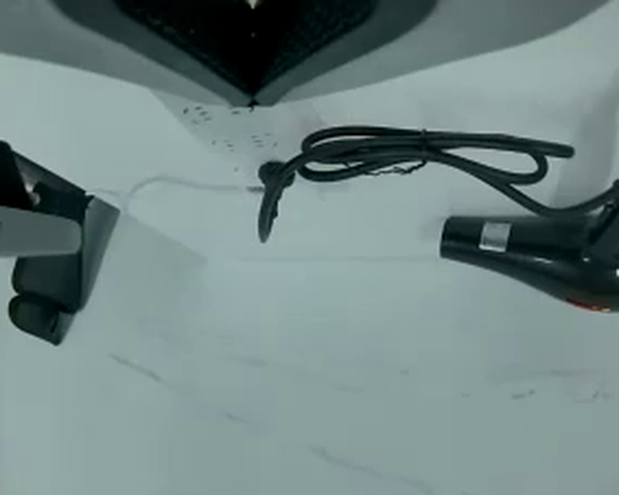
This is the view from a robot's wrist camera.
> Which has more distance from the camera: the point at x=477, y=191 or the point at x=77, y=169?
The point at x=77, y=169, I'd say.
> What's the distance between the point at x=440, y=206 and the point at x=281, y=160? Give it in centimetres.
Around 18.7 cm, point to point.
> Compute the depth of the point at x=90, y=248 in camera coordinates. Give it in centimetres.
Somewhere near 114.4 cm.
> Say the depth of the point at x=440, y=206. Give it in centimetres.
36.9 cm, roughly.
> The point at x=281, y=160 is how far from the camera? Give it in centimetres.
The camera is 30.6 cm from the point at x=281, y=160.
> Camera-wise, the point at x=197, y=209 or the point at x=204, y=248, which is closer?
The closer one is the point at x=197, y=209.
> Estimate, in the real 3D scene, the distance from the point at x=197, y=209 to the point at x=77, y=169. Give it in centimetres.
It comes to 20.9 cm.
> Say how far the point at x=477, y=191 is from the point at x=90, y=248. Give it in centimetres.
About 132.8 cm.
